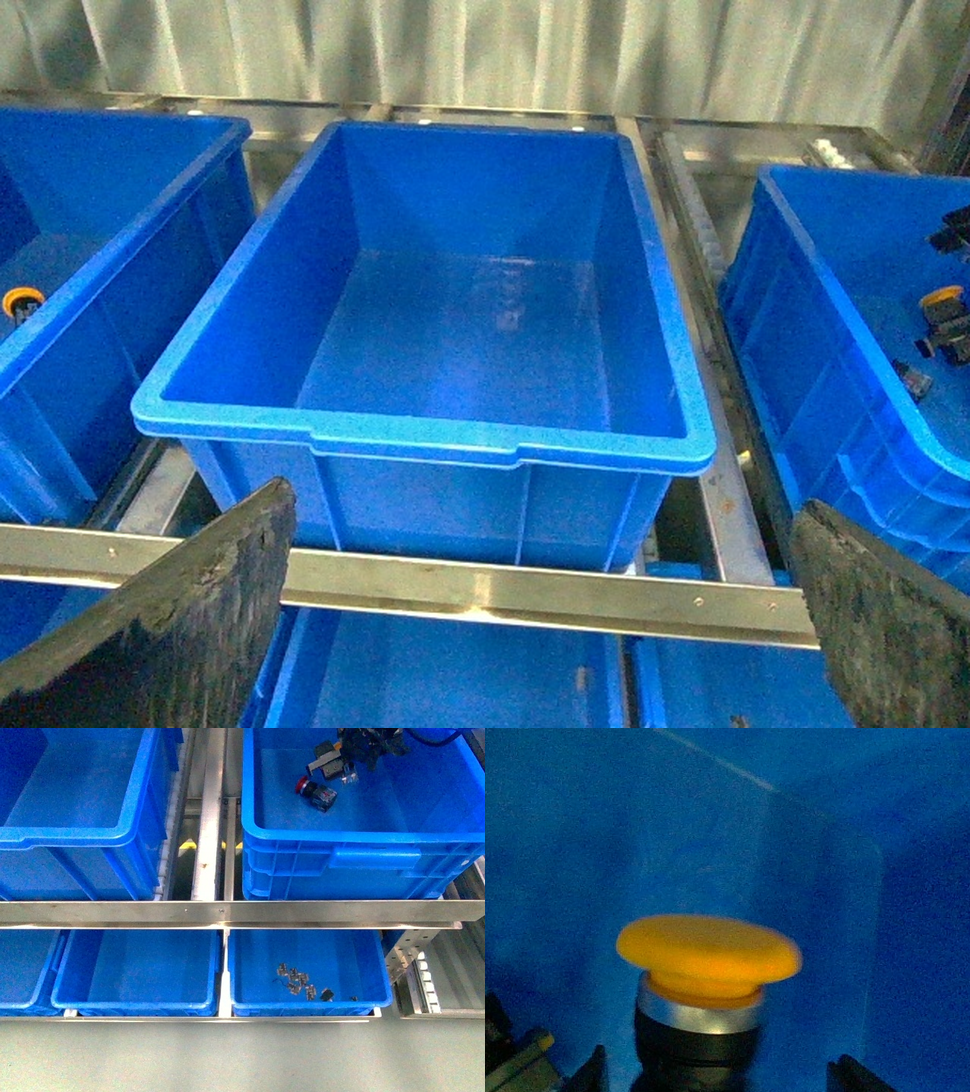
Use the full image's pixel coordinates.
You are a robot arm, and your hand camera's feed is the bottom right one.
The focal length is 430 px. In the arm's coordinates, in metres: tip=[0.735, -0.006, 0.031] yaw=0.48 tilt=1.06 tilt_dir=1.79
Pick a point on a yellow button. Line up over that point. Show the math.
Yellow button: pixel (708, 990)
Going straight down, the gripper lands at: (715, 1068)
Offset right in the image ≈ -0.009 m
Offset up in the image ≈ 0.013 m
Image right, in the arm's axes = (cos(yaw), sin(yaw)) = (cos(0.48), sin(0.48)) = (0.887, 0.462)
Image up, in the arm's axes = (-sin(yaw), cos(yaw)) = (-0.462, 0.887)
Move = offset right × image right + offset up × image up = -0.009 × (0.887, 0.462) + 0.013 × (-0.462, 0.887) = (-0.014, 0.007) m
Target = tip + move = (0.735, -0.006) + (-0.014, 0.007) = (0.721, 0.001) m
Distance to move = √((-0.014)² + 0.007²) = 0.016 m
Lined up already (within 0.02 m)? 0.016 < 0.02, so yes
